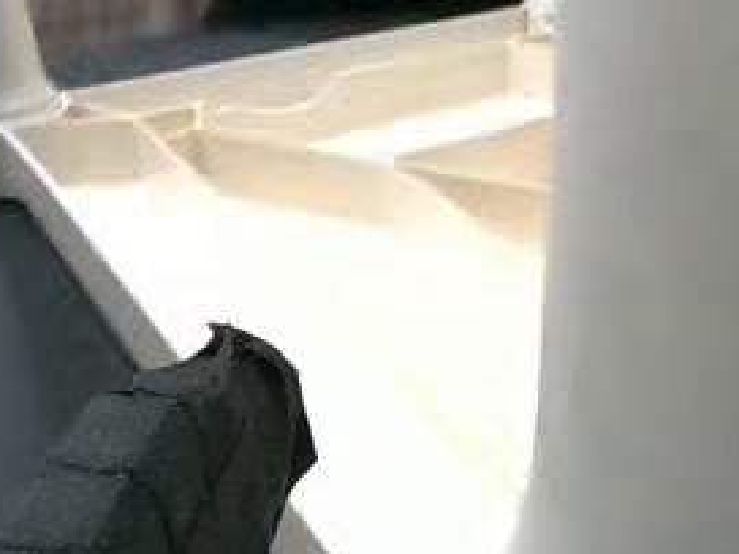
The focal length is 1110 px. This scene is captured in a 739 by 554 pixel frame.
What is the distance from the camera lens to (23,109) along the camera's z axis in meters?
0.535

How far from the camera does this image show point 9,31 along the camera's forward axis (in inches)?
20.87

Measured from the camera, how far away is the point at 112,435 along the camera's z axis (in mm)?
83

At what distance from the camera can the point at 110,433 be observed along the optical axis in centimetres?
8.4

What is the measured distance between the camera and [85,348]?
1.361 ft

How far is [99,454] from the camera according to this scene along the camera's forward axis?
81 millimetres

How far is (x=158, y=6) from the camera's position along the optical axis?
1.066m

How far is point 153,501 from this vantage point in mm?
78
